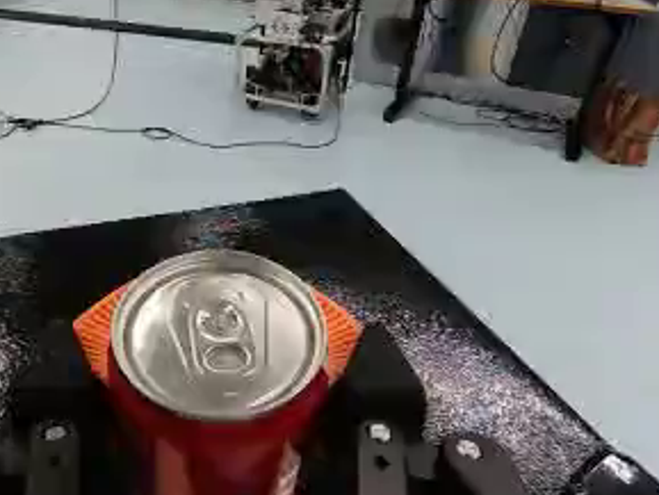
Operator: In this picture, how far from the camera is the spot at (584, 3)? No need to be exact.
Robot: about 2.55 m
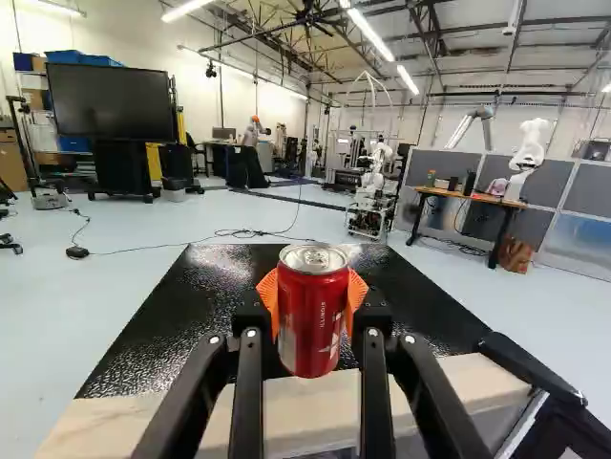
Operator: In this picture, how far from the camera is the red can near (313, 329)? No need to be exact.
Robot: about 0.17 m
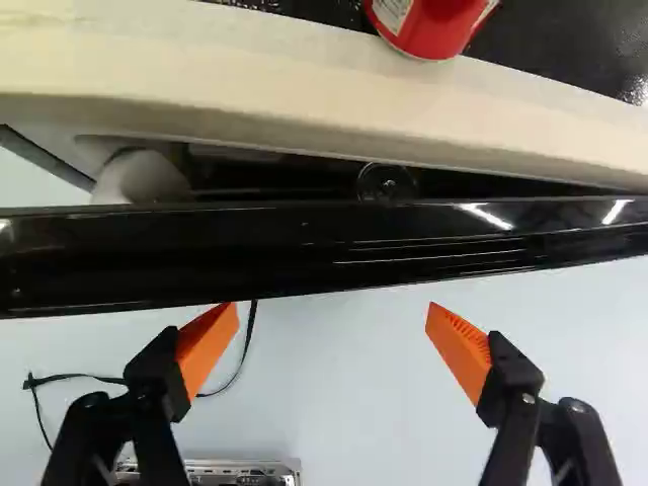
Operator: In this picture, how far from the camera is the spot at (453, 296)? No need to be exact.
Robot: about 1.02 m
